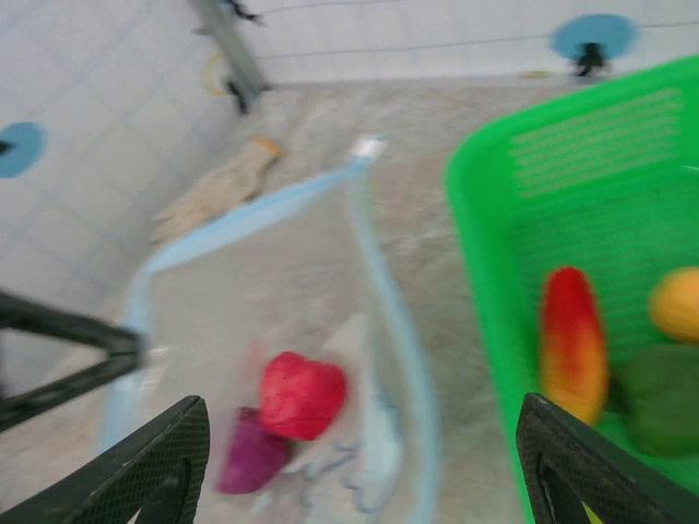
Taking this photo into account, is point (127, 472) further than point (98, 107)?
No

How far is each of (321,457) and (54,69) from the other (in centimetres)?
59.4

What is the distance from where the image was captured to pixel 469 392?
355 mm

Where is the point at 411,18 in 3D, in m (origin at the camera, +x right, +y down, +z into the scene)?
(0.079, -0.334, 0.578)

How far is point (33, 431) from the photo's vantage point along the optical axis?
52.1cm

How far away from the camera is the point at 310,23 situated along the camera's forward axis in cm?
66.3

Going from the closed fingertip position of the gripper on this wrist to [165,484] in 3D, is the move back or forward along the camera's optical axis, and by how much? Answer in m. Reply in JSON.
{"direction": "back", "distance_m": 0.017}

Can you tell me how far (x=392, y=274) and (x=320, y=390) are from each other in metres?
0.158

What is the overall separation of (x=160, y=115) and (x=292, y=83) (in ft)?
0.802

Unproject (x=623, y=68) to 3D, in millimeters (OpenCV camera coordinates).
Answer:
(322, -233, 505)

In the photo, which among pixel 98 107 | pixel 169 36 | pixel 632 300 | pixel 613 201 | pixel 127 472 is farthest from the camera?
pixel 169 36

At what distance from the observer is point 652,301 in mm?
335

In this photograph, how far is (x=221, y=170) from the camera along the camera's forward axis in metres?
0.660

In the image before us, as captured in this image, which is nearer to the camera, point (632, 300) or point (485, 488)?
point (485, 488)

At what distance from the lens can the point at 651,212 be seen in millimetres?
375

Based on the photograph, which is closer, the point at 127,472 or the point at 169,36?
the point at 127,472

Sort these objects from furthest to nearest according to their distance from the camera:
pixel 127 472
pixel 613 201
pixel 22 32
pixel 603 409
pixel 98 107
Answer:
pixel 98 107
pixel 22 32
pixel 613 201
pixel 603 409
pixel 127 472

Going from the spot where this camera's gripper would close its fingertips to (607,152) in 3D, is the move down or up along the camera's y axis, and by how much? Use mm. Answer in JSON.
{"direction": "up", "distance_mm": 134}

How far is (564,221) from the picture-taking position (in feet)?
1.325

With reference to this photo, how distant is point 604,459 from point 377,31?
2.191ft

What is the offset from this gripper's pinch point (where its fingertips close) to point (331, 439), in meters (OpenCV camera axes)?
(-0.020, 0.111, 0.257)

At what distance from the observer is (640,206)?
0.383 meters

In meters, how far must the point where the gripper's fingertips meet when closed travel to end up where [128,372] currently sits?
0.130

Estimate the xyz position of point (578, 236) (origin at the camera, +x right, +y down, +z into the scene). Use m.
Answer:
(0.206, -0.024, 0.390)

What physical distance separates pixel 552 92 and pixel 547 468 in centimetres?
54.1

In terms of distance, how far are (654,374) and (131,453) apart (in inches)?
11.72

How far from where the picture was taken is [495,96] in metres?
0.543
